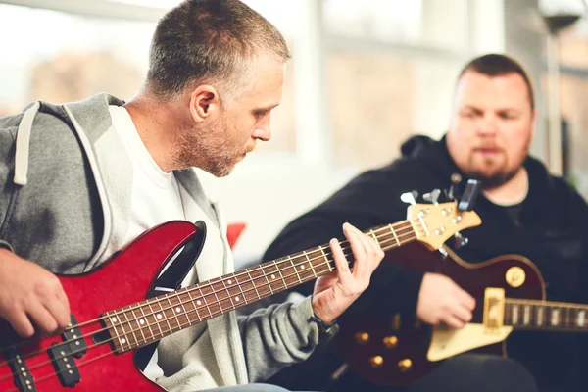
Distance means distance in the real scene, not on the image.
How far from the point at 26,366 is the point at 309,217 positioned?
1006mm

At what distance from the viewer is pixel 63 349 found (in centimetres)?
108

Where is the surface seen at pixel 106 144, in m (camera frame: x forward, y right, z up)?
(1.28, -0.32, 0.09)

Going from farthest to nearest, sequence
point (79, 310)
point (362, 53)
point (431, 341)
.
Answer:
point (362, 53), point (431, 341), point (79, 310)

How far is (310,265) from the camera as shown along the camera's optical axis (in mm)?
1453

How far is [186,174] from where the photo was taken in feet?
4.96

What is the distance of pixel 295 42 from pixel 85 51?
3.15 feet

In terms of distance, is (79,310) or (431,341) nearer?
(79,310)

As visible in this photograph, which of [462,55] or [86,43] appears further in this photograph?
[462,55]

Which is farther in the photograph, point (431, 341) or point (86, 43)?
point (86, 43)

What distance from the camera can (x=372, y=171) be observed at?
2135 mm

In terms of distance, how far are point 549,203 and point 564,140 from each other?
190 cm

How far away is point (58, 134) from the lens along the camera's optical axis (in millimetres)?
1250

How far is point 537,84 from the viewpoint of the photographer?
4.20 metres

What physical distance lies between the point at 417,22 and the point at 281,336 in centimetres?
289

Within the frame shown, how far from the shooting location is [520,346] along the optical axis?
2.13 m

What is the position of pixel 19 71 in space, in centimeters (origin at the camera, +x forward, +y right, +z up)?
(247, -91, 41)

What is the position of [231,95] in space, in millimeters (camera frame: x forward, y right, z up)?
(1395, -116, 187)

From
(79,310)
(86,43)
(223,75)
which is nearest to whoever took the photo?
(79,310)

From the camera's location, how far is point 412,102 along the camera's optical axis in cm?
411

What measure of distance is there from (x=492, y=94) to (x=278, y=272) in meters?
1.15

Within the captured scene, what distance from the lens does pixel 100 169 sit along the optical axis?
1257 millimetres

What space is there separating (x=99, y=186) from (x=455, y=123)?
133 cm
